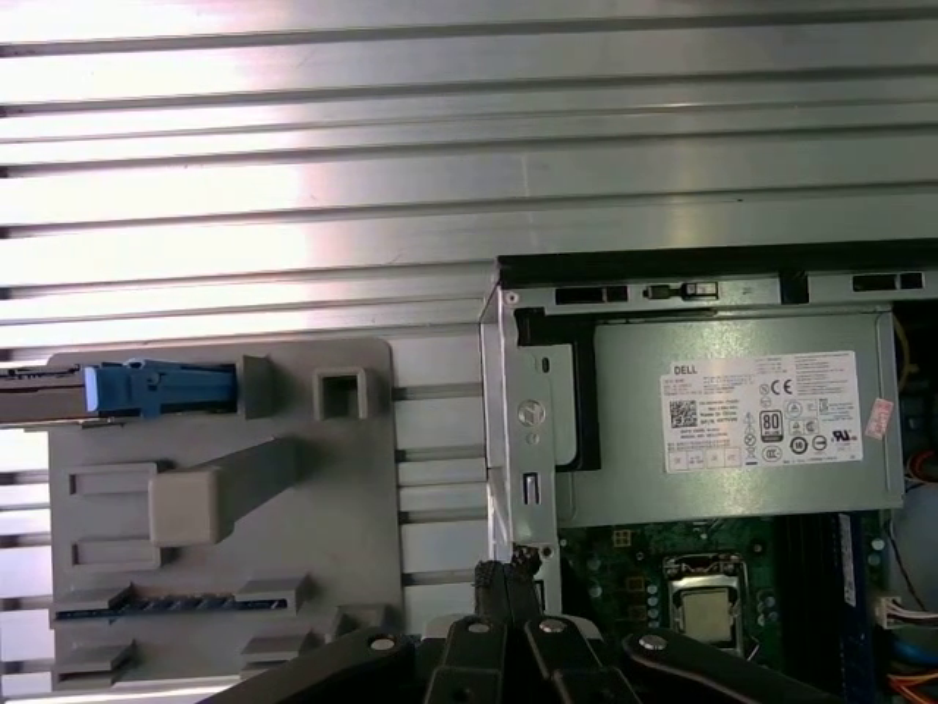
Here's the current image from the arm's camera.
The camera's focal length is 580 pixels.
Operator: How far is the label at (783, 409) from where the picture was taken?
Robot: About 22.1 centimeters.
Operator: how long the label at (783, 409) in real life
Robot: About 7.7 centimeters.
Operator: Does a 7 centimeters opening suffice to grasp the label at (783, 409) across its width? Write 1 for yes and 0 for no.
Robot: 1
